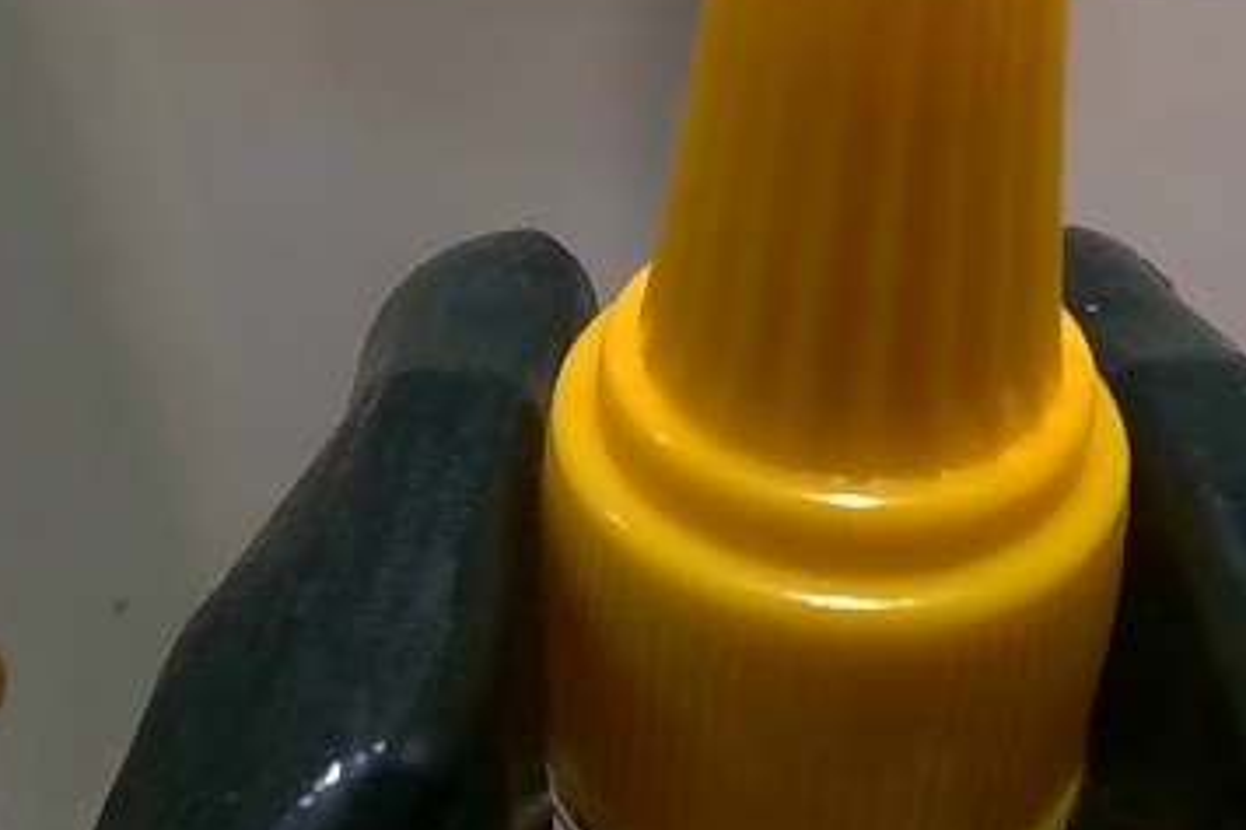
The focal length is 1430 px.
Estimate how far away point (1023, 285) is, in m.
0.06
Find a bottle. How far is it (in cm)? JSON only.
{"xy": [838, 446], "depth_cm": 6.1}
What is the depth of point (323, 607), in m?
0.06
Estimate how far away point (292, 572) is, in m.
0.06
